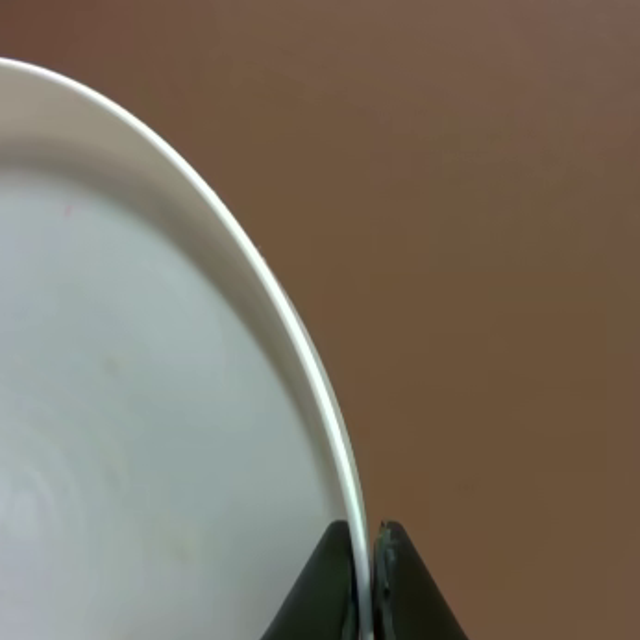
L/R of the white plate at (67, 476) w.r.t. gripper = left
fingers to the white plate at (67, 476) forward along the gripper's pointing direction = 39 mm
